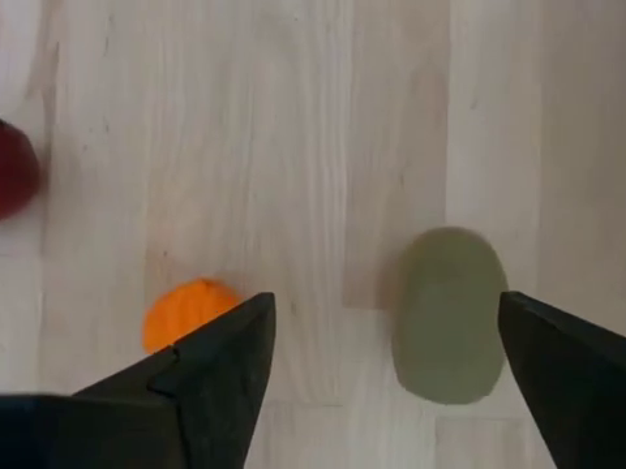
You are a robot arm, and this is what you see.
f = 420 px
> How far is the spot at pixel (154, 41) located from the spot at pixel (577, 215), in cm? Tell me briefly.
Best guess: 22.3cm.
> What distance separates the spot at pixel (179, 145) from the camera, in cm? Tell me briefly.
Around 20.6cm.
> Can you tell how far the spot at pixel (154, 41) is from the camera, in cm? Tell me briefly.
20.9cm or so.
> What is the distance between the camera and the spot at pixel (613, 322), in cm? Tell me briefly.
The spot at pixel (613, 322) sits about 19.2cm away.
> What's the depth of the spot at pixel (549, 353) in this frame, in cm? Tell me briefly.
Approximately 7.9cm.
> Tell me if the spot at pixel (444, 285) is nearer to the camera than 28cm. Yes or no?
Yes
> What distance separates the spot at pixel (337, 302) from the camera, in cm? Tell me briefly.
19.9cm from the camera.
